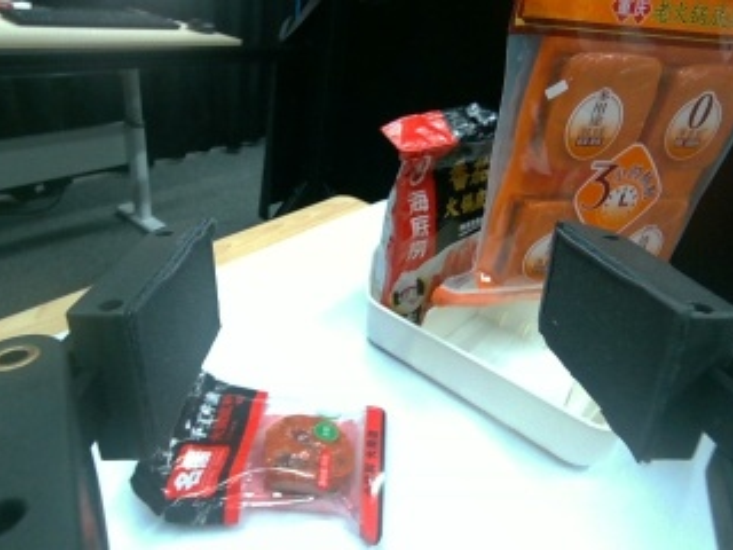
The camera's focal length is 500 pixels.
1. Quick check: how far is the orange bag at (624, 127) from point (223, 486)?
I get 311 millimetres.
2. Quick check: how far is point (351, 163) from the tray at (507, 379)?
I get 1373 millimetres.
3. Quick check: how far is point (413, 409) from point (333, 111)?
I get 1336 millimetres.
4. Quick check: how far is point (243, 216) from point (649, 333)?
I get 2098 millimetres.
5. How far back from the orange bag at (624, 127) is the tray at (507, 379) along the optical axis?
That's about 81 millimetres.
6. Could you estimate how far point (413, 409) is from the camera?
It's roughly 395 millimetres from the lens.
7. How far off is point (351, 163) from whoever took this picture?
About 1653 millimetres from the camera.
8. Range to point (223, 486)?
Looks like 293 millimetres.
